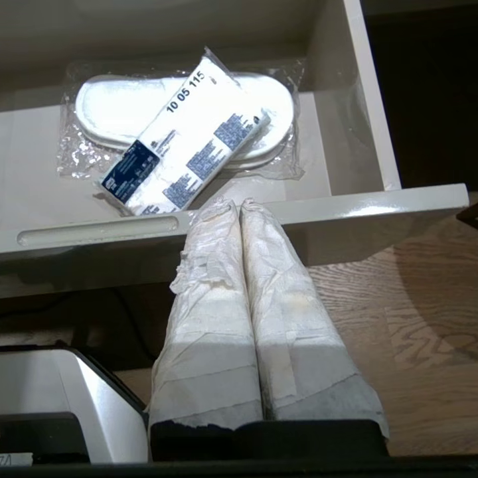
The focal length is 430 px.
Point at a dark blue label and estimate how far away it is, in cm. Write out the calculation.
Pixel: (138, 161)
Edges: (112, 193), (149, 149)
Size in the image = sqrt((149 - 112)^2 + (193 - 149)^2) = 57 px
Real size ≈ 6.5 cm
Distance from the camera = focal length * real size / size in the image = 430 * 6.5 / 57 = 49.0 cm
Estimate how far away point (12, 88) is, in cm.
55.3
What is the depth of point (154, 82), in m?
0.52
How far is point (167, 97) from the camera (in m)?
0.51
